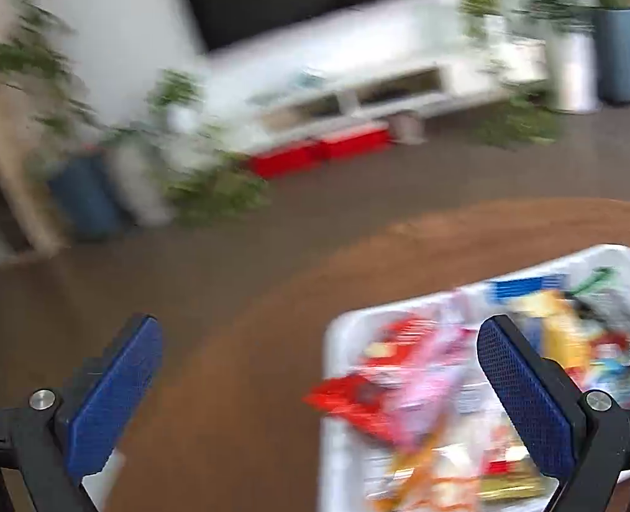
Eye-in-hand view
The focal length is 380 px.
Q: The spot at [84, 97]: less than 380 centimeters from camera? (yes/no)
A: Yes.
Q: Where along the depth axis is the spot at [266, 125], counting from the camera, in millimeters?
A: Approximately 1987 millimeters.
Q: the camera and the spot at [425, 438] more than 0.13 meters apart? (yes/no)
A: Yes.
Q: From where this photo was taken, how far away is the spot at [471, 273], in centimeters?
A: Approximately 33.7 centimeters.
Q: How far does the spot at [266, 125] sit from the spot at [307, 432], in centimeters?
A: Approximately 193.6 centimeters.
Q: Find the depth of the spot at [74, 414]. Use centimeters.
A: Approximately 6.3 centimeters.
